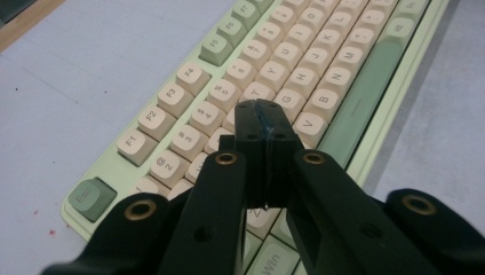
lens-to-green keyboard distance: 0.15 meters
